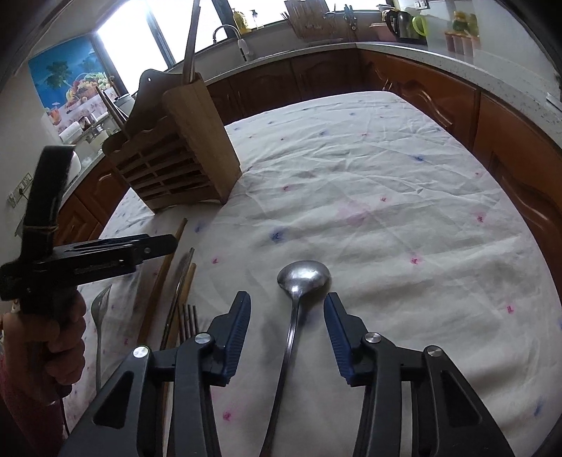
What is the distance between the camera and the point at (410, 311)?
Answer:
11.1 cm
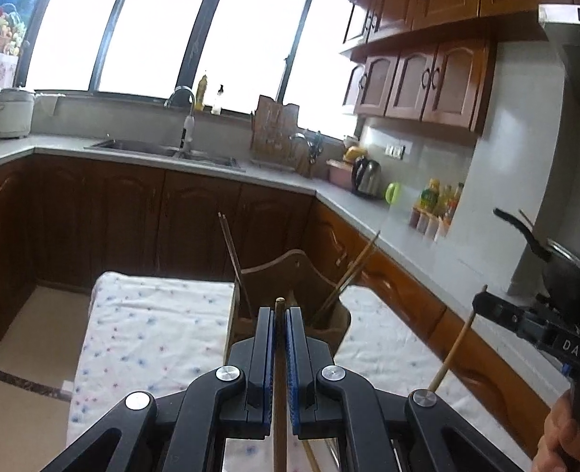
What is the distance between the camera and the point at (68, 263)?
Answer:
119.7 cm
